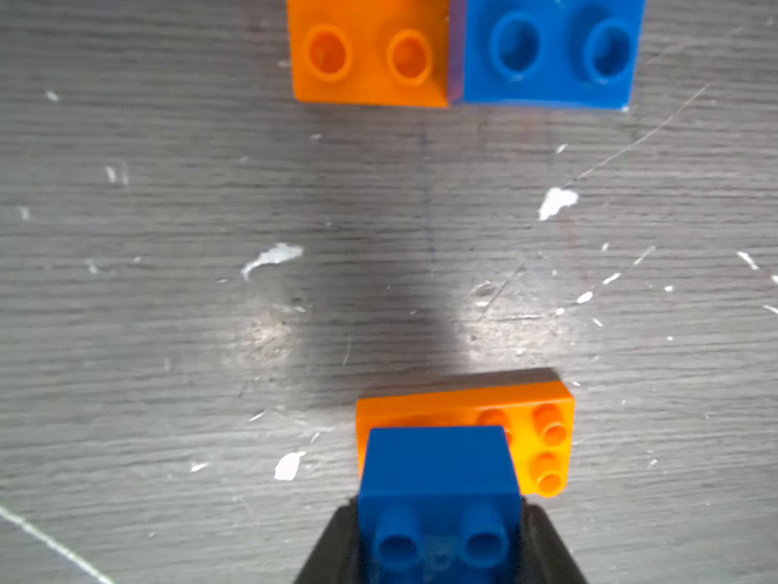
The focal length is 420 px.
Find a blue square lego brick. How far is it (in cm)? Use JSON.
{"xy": [439, 497], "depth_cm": 7.6}
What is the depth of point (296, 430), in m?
0.122
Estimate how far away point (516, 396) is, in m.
0.120
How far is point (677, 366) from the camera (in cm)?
13.6
